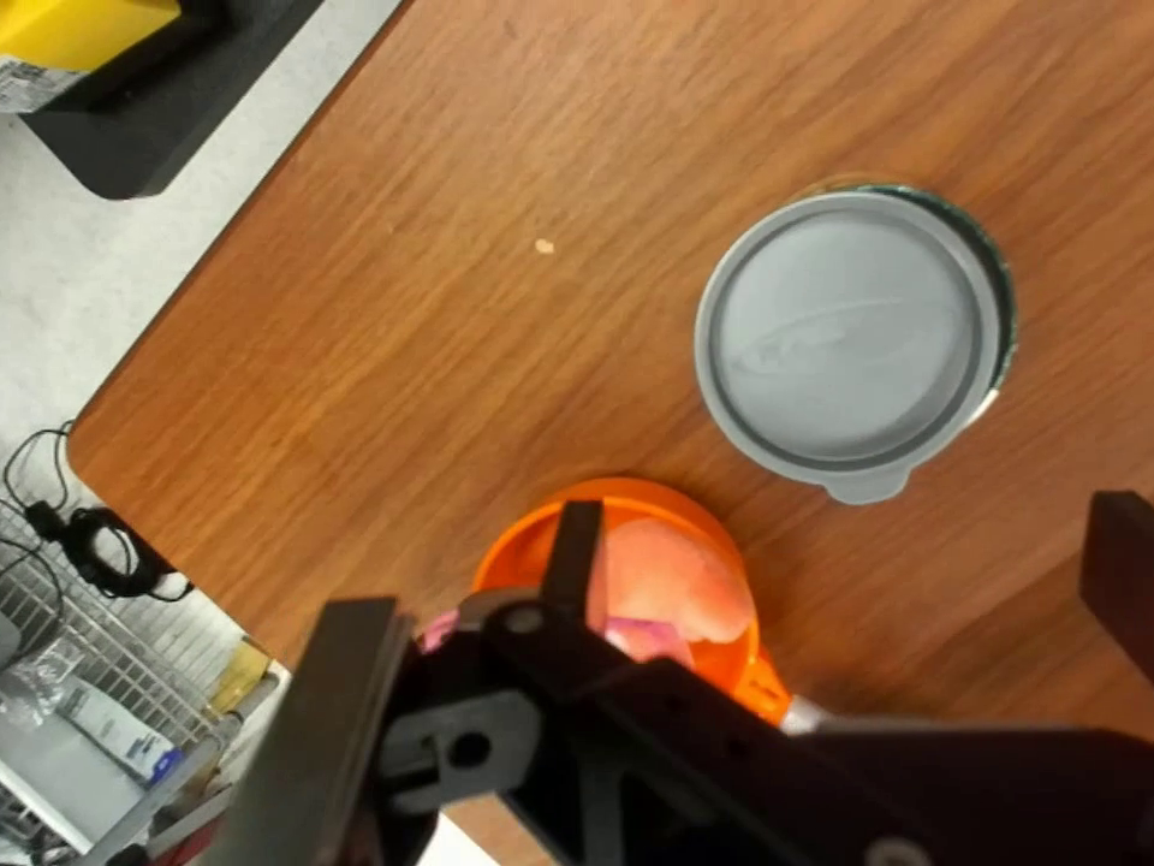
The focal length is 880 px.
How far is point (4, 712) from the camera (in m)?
1.118
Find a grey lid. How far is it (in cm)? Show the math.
Position in the image: (848, 338)
Edges: (733, 444), (972, 221)
Size in the image = sqrt((972 - 733)^2 + (444 - 221)^2) = 327 px
Physical size ≈ 7.1 cm
Depth = focal length * physical size / size in the image = 880 * 7.1 / 327 = 19.1 cm
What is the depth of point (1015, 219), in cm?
23.8
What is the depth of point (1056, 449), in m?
0.257
